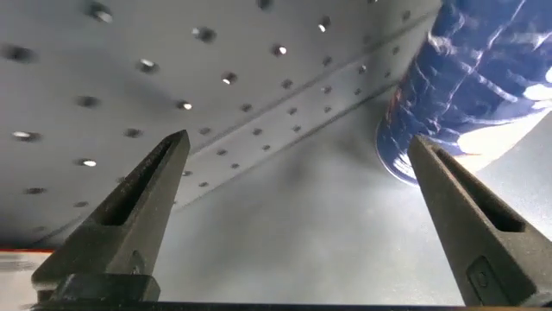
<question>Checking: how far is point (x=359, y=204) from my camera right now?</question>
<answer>19 cm</answer>
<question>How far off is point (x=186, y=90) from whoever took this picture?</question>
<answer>12 cm</answer>
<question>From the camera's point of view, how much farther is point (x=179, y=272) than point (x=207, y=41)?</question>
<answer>9 cm</answer>
